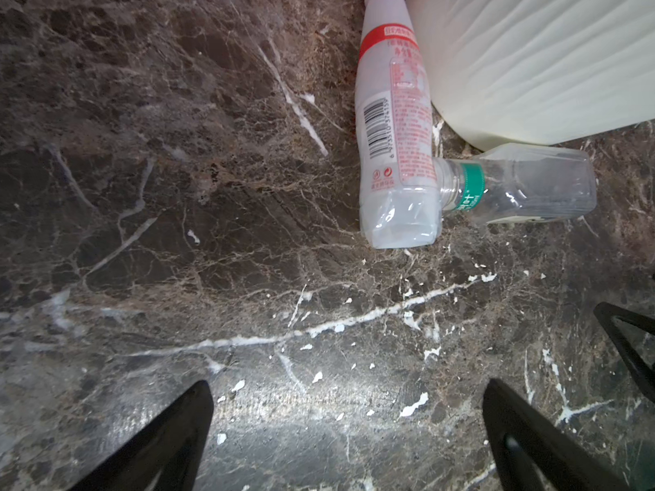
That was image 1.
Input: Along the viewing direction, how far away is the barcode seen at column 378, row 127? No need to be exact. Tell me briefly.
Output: The camera is 0.18 m from the barcode seen at column 378, row 127.
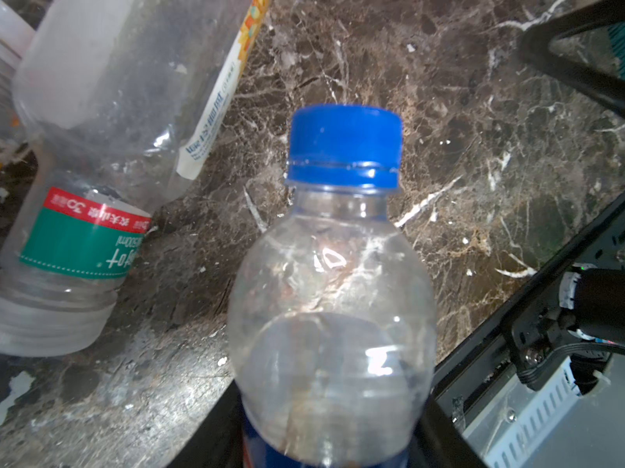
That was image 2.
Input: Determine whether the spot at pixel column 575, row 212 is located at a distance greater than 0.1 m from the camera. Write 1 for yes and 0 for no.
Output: 1
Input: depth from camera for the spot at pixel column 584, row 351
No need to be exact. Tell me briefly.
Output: Estimated at 0.28 m.
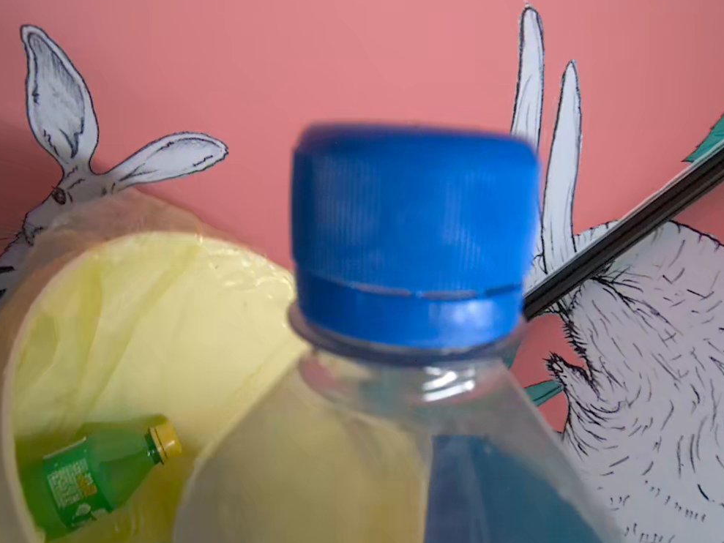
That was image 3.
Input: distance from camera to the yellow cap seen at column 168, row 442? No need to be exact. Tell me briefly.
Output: Estimated at 0.43 m.
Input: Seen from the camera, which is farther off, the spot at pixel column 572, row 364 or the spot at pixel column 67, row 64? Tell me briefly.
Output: I'd go with the spot at pixel column 572, row 364.
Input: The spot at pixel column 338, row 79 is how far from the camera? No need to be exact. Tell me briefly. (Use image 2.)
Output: Estimated at 0.19 m.
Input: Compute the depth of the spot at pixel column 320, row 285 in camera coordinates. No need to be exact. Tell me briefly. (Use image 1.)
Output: Looks like 0.21 m.
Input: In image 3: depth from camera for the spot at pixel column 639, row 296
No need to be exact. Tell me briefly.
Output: 0.74 m or so.
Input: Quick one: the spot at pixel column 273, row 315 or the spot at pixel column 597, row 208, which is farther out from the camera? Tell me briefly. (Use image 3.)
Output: The spot at pixel column 597, row 208.
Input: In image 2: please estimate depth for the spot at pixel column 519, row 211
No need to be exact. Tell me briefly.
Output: 0.25 m, roughly.
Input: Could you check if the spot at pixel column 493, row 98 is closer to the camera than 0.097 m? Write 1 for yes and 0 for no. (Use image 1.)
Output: 0
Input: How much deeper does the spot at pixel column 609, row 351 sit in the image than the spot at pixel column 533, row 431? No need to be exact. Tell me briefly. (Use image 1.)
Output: That's about 0.26 m.
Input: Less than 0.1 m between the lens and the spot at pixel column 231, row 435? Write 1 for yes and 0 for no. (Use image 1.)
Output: 0
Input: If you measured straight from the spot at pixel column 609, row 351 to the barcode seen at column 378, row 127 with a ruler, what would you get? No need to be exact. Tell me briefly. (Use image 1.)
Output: That's roughly 0.42 m.
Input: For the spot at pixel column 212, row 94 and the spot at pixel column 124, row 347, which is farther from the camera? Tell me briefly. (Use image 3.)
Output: The spot at pixel column 212, row 94 is further.
